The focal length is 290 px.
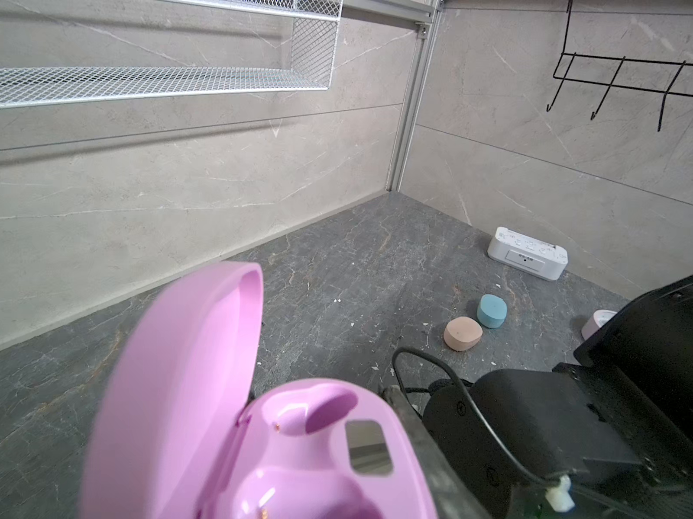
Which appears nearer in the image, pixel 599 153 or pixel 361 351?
pixel 361 351

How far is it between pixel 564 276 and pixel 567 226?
4.87 inches

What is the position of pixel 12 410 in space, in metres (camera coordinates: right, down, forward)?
(-0.368, 0.156, 0.295)

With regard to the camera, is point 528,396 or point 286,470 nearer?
point 286,470

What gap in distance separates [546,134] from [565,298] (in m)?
0.341

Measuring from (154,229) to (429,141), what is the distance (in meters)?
0.737

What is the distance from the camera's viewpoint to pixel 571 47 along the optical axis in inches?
23.75

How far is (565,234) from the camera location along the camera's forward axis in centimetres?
72.3

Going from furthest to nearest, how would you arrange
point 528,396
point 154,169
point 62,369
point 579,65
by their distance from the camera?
point 579,65 > point 154,169 > point 62,369 > point 528,396

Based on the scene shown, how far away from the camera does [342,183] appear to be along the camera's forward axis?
77.8 cm

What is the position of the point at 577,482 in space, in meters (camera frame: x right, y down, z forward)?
(0.083, 0.076, 0.116)

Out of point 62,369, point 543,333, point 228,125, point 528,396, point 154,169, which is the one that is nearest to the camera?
point 528,396

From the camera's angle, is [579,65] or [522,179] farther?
[522,179]

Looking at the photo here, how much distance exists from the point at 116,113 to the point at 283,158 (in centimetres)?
29.2

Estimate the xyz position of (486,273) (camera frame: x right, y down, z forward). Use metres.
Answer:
(0.287, 0.025, 0.633)

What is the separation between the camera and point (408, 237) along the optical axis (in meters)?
0.700

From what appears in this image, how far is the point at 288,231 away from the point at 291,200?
68mm

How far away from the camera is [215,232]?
1.780 ft

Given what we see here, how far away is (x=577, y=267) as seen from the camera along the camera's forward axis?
0.732m

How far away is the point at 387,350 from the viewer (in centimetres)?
44.0

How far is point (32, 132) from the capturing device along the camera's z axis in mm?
300

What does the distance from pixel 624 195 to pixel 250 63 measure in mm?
762

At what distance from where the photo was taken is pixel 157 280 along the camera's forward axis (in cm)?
47.9
